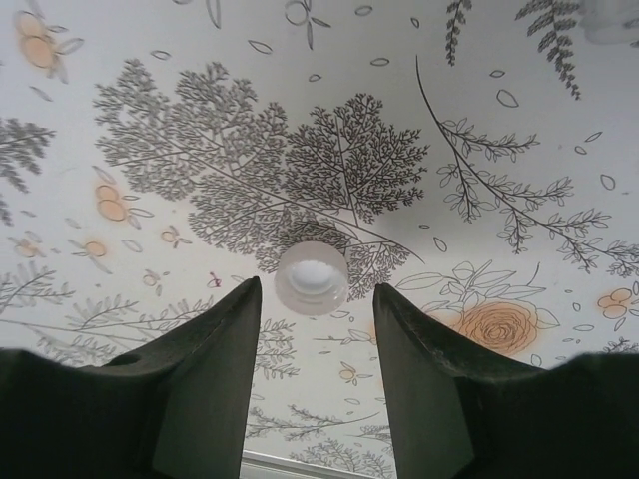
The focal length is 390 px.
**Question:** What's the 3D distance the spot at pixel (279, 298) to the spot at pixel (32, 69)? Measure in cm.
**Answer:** 12.2

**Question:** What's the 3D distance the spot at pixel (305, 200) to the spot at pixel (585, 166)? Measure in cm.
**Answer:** 10.2

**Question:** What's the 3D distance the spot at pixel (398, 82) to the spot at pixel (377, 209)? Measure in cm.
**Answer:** 4.7

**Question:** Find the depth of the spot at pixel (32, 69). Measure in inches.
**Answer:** 5.2

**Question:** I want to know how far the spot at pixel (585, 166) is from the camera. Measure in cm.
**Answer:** 13.9

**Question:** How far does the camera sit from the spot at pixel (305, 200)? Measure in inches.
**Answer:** 6.0

